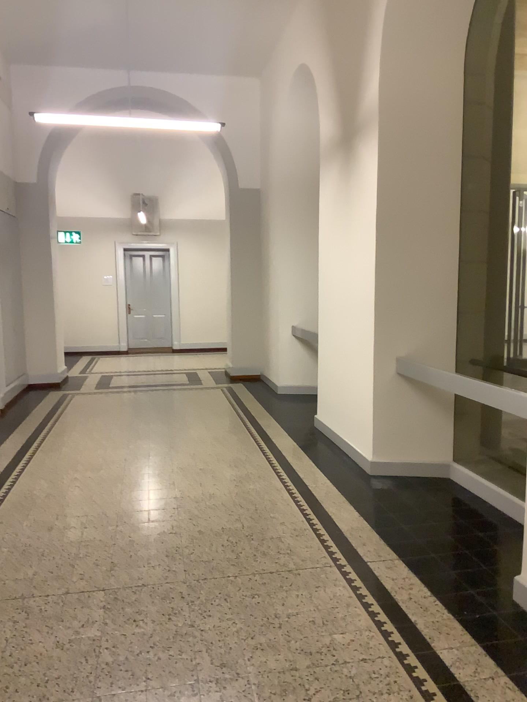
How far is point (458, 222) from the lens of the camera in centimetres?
454

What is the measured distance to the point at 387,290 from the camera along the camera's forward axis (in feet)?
15.0

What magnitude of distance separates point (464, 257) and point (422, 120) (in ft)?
3.60

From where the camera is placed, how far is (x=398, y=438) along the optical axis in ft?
15.4

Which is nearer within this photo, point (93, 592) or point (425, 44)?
point (93, 592)

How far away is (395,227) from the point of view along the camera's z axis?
4496mm

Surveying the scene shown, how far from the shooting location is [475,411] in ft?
15.8

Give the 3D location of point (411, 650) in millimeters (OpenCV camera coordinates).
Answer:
(627, 1288, 2443)

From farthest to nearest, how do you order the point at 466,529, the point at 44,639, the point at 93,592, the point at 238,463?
the point at 238,463
the point at 466,529
the point at 93,592
the point at 44,639

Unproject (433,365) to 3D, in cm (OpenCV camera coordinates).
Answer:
(133, 17, 450)

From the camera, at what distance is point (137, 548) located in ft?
11.1

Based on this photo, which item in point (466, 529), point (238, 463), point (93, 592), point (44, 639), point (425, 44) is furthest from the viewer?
point (238, 463)

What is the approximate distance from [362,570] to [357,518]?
2.30 feet

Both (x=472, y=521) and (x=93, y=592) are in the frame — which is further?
(x=472, y=521)

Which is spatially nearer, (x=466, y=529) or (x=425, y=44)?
(x=466, y=529)

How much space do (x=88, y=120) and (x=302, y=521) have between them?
11.9 feet

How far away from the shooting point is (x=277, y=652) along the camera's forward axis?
2.45 metres

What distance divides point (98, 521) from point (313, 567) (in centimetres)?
148

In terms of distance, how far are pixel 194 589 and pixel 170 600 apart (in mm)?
148

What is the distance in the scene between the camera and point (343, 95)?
498 centimetres

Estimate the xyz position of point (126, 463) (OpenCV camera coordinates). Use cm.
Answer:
(-115, 102, 493)

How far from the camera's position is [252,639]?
2.54m

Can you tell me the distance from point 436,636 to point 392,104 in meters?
3.63
